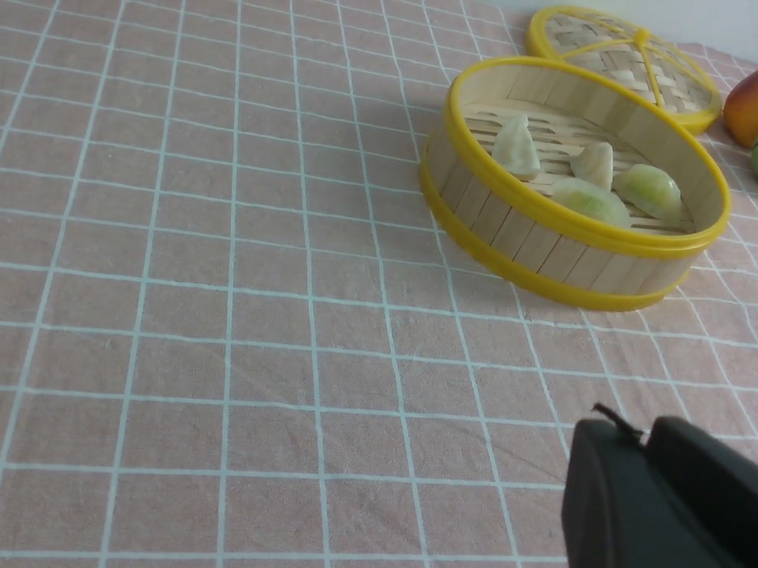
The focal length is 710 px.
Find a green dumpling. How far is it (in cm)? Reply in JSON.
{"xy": [593, 202], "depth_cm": 50.2}
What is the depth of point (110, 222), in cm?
44.0
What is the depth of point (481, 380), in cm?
43.5
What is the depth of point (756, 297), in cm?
57.7
